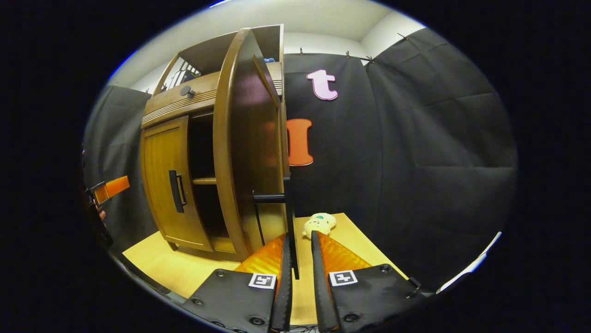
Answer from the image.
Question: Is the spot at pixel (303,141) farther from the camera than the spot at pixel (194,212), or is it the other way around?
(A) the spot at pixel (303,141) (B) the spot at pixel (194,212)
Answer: A

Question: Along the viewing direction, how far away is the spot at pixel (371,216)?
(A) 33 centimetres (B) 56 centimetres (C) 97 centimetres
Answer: C

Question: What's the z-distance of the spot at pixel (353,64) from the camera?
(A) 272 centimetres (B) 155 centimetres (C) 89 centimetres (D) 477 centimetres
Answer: C

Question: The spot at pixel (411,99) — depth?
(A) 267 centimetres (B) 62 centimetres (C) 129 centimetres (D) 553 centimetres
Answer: B

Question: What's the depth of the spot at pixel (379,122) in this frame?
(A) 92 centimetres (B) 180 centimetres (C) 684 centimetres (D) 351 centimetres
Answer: A

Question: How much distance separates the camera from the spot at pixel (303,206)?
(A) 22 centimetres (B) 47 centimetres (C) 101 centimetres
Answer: C

